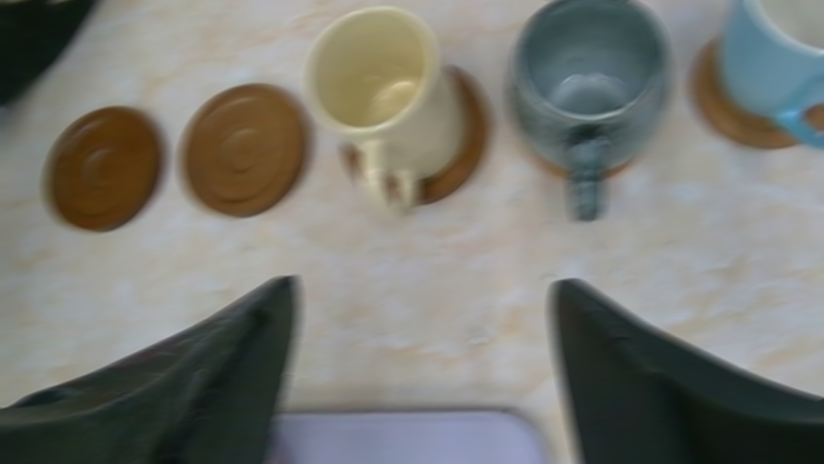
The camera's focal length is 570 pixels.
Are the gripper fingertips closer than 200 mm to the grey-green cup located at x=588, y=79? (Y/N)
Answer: N
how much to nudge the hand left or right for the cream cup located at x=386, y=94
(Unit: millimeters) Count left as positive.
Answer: 34
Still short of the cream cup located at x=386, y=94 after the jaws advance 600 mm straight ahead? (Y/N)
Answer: N
